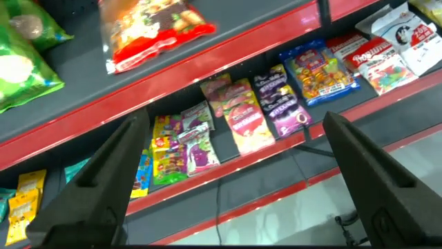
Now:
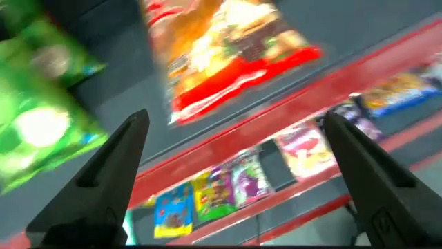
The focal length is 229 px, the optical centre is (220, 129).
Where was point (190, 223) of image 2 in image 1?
[147, 188]
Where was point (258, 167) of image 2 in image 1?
[208, 142]
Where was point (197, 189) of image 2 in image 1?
[156, 159]
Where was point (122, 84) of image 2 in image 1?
[83, 50]
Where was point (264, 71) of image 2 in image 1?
[175, 39]
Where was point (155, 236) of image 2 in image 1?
hidden
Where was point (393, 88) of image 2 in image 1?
[326, 83]
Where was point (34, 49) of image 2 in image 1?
[13, 15]
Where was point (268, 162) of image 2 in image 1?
[219, 140]
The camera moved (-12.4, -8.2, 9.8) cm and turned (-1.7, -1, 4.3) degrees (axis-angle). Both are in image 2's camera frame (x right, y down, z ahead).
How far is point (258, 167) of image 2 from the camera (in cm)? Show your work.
Match in image 1: (208, 142)
Lens distortion: small
Corrected for the turn = (208, 142) rotated by (1.7, 1, -4.3) degrees = (213, 136)
Shift in x = 213 - 258 = -45 px
Pixels from centre = 213 - 220 = -7 px
Depth = (focal length * move right - pixels from centre * move ahead) / shift = (229 * (-12.4) - (-7) * 9.8) / (-45) = (-2839.6 - (-68.6)) / (-45) = -2771 / (-45) = 61.6 cm
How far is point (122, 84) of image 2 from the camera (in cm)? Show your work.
Match in image 1: (83, 50)
Lens distortion: small
Corrected for the turn = (83, 50) rotated by (1.7, 1, -4.3) degrees = (81, 54)
Shift in x = 81 - 122 = -41 px
Pixels from centre = 81 - 220 = -139 px
Depth = (focal length * move right - pixels from centre * move ahead) / shift = (229 * (-12.4) - (-139) * 9.8) / (-41) = (-2839.6 - (-1362.2)) / (-41) = -1477.4 / (-41) = 36.0 cm
